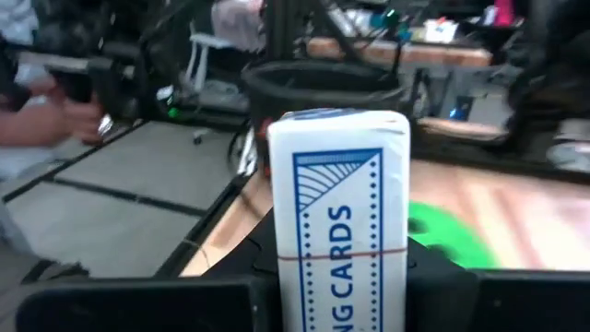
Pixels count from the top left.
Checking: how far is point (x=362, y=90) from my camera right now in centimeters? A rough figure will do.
37cm

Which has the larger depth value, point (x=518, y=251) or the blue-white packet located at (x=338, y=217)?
point (x=518, y=251)

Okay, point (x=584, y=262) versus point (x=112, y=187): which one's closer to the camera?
point (x=584, y=262)

